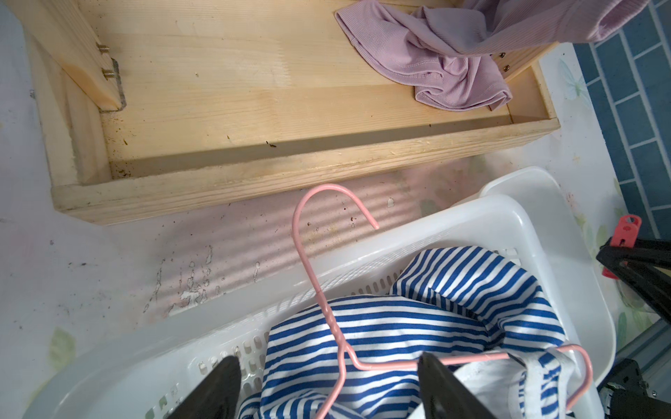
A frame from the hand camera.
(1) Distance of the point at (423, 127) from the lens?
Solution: 12 inches.
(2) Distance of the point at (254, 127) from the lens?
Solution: 9 inches.
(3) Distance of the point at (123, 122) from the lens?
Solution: 8 inches.
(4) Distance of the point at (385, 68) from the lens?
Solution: 12 inches.
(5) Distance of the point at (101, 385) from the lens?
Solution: 5 inches.
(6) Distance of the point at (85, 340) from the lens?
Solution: 7 inches.
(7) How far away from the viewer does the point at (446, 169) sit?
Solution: 13 inches.
